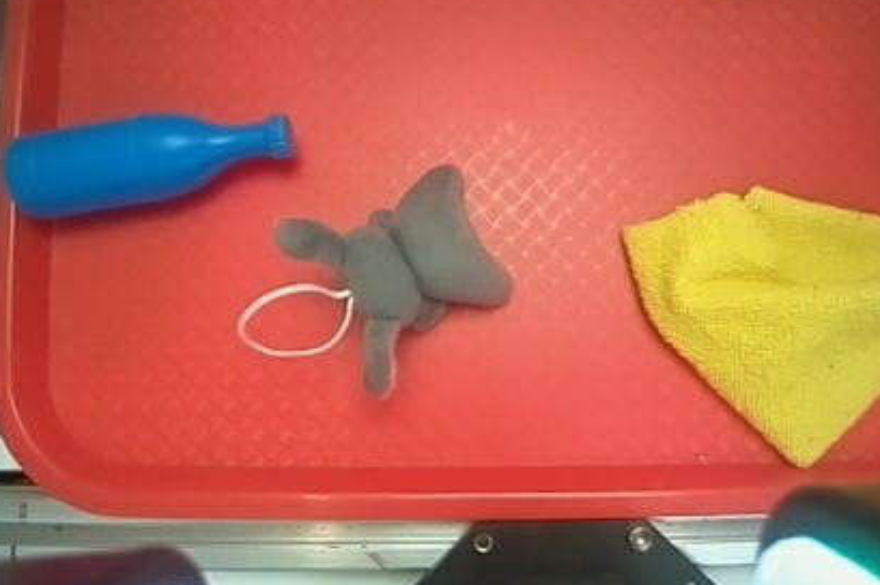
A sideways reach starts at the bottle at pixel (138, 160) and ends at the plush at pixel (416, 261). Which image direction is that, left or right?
right

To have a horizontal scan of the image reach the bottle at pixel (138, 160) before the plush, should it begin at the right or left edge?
left

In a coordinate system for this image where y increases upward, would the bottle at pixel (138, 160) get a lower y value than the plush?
no

